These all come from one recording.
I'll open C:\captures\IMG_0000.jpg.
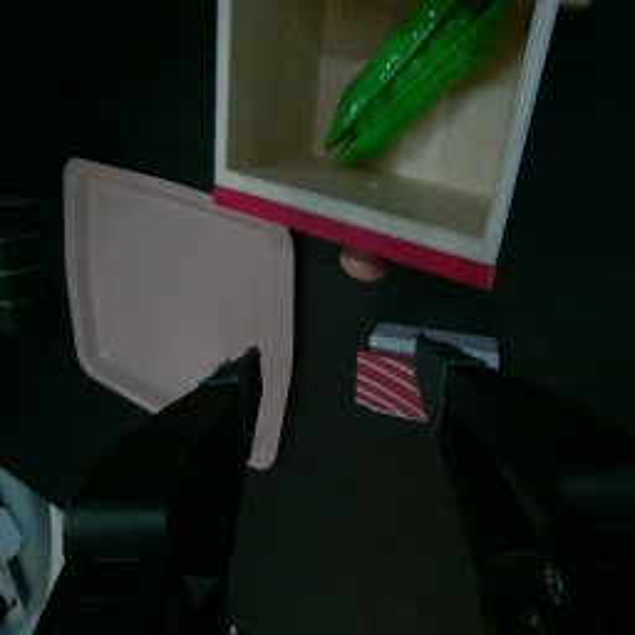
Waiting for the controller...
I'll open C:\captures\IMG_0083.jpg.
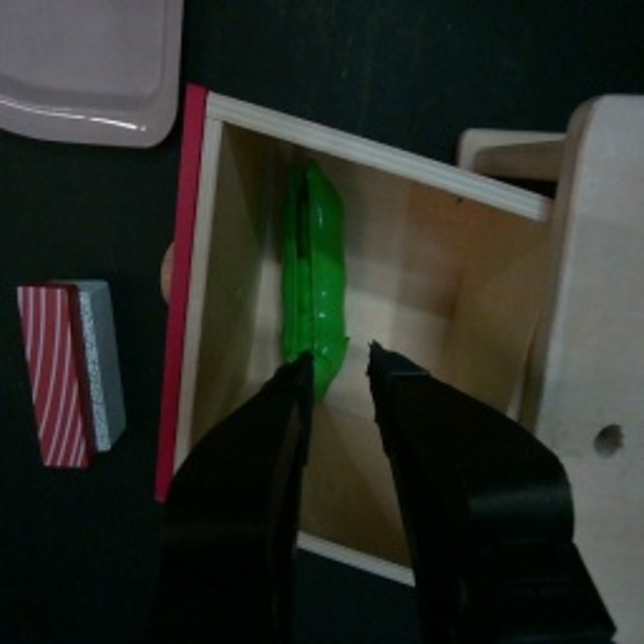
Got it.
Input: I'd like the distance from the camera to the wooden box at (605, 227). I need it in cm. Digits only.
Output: 10.4
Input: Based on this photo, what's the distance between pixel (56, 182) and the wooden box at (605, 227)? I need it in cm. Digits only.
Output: 24.4
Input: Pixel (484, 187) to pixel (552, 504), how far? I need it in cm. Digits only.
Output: 7.0
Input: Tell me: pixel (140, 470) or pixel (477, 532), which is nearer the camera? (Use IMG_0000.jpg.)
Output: pixel (140, 470)
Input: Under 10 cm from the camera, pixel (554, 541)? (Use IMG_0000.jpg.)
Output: yes
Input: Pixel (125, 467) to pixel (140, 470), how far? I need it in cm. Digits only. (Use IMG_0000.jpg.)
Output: 0.3
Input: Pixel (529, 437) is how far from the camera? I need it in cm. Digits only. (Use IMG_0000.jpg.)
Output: 8.0
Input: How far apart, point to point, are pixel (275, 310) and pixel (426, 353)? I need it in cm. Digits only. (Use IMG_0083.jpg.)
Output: 8.6
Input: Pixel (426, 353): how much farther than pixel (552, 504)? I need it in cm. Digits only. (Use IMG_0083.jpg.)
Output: 15.0
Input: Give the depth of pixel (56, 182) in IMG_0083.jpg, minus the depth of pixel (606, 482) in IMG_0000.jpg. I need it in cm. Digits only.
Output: 13.8
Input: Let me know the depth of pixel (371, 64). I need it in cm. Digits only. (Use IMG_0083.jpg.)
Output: 19.7
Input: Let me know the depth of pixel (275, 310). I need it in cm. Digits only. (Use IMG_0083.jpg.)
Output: 21.5
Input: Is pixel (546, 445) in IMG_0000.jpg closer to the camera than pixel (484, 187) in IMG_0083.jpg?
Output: yes
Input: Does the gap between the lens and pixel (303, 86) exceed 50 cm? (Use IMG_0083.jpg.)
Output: no
